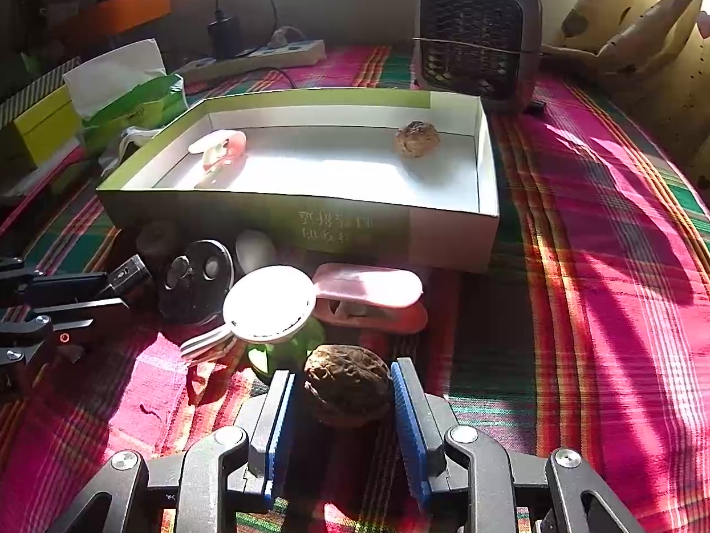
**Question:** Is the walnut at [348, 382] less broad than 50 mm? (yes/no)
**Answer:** yes

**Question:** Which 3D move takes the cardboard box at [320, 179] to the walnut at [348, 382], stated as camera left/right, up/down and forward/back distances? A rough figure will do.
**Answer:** 16 mm to the right, 96 mm down, 116 mm back

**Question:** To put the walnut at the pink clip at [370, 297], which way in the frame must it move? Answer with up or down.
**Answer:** up

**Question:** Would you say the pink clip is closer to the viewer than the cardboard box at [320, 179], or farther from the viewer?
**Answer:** closer

